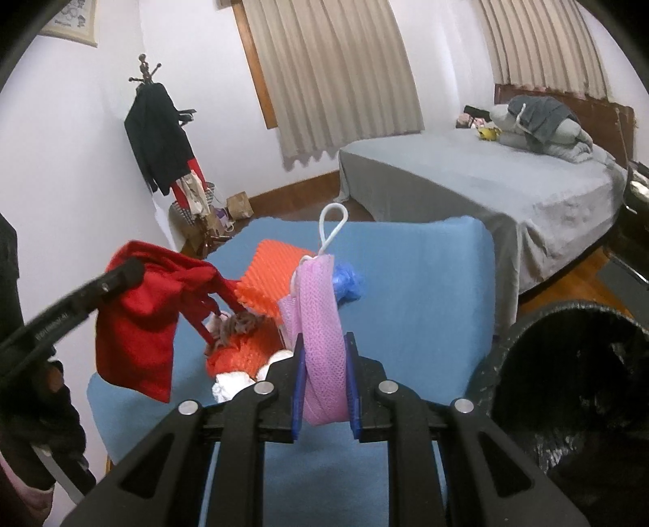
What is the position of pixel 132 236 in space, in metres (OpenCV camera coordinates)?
(-1.130, -0.232, 1.134)

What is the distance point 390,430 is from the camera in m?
0.06

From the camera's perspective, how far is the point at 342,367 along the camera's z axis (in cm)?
9.8

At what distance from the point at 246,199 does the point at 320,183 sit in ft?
2.58

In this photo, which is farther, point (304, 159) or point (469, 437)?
point (304, 159)

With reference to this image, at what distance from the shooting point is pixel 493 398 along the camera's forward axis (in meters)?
0.16

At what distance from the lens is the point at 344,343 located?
0.347 feet

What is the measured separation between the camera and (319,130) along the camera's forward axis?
217.0 centimetres

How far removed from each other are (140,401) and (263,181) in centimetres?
246.0

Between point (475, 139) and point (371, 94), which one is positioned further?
point (371, 94)

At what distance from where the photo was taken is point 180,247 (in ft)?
5.93

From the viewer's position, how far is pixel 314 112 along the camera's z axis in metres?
2.05

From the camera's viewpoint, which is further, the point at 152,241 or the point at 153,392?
the point at 152,241

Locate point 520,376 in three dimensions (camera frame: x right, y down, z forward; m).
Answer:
(0.230, 0.118, 0.209)

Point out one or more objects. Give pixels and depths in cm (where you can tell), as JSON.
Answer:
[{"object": "black-lined trash bin", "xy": [576, 389]}, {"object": "pinkish rag", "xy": [239, 324], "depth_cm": 24.3}, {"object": "coat rack", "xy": [144, 69]}, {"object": "grey bed", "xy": [487, 183], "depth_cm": 69.5}, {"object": "pink mesh mask", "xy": [321, 324]}]

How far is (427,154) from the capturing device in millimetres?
1166

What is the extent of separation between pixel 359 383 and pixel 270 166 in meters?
2.59

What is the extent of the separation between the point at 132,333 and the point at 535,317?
1.283 ft
